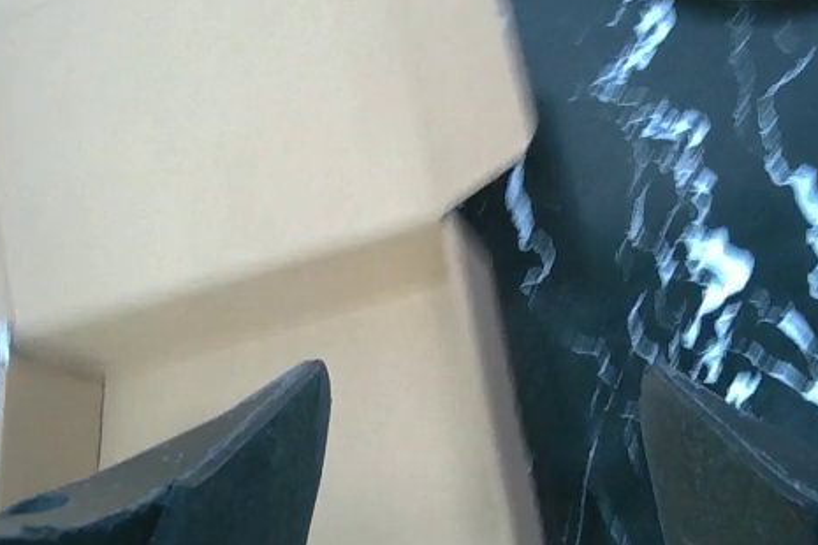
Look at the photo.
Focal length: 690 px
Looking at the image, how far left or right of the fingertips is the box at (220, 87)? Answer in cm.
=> 13.6cm left
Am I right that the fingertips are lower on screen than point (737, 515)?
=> no
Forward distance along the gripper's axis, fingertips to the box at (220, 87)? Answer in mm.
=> ~225mm
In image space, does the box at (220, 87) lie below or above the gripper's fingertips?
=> above
